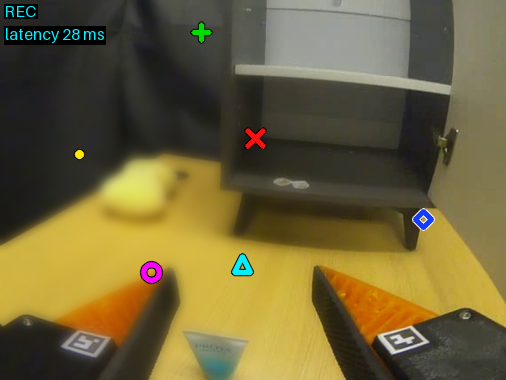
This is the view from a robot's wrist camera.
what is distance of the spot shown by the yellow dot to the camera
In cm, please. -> 83.7 cm
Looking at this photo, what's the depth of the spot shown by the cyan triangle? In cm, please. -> 41.1 cm
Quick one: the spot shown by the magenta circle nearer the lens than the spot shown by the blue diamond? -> yes
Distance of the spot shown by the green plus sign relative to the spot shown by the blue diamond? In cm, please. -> 85.2 cm
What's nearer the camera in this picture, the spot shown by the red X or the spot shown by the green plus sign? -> the spot shown by the red X
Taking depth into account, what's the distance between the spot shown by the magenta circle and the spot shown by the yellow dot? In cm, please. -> 67.9 cm
